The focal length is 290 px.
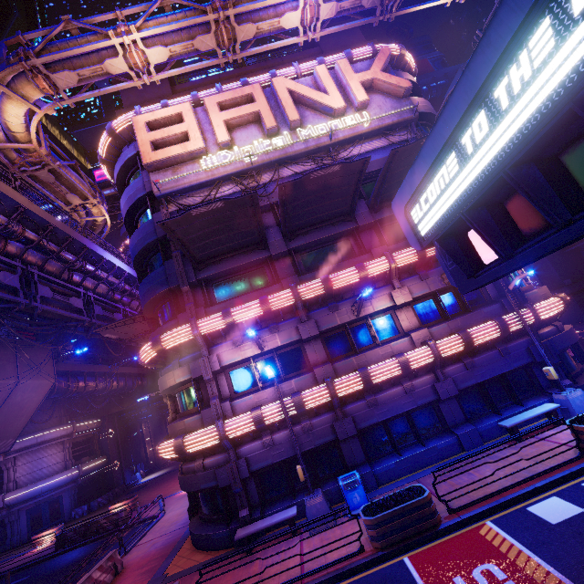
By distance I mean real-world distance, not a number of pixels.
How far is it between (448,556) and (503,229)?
9.27 m

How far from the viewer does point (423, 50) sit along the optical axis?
57750 millimetres

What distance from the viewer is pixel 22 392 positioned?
18.4 meters

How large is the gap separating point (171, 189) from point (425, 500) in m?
17.2

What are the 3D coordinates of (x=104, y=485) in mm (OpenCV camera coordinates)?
(-22657, 23429, 35281)

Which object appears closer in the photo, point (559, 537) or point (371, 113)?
point (559, 537)

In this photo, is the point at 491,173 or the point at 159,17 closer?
the point at 491,173

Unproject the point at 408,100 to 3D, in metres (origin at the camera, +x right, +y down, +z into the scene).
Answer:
(6.78, -11.14, 17.02)

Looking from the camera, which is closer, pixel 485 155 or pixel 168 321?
pixel 485 155

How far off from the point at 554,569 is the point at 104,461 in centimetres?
4328

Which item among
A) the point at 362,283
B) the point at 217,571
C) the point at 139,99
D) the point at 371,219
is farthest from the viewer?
the point at 139,99

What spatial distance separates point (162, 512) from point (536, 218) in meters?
26.6

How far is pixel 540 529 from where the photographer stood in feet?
24.3

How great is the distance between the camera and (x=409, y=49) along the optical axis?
57.8 metres

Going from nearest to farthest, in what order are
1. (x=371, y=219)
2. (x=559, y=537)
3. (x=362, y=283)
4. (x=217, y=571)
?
(x=559, y=537) < (x=217, y=571) < (x=362, y=283) < (x=371, y=219)

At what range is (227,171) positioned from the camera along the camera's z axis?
15.8m

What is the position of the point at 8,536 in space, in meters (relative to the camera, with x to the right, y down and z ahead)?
(-26.18, 22.56, 26.98)

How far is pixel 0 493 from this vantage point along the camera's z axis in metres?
28.2

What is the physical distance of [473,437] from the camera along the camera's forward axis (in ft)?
42.0

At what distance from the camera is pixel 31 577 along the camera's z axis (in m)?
17.8

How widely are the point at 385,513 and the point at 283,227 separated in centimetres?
1222

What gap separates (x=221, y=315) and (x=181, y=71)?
14615 millimetres

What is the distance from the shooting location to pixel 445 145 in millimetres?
3004
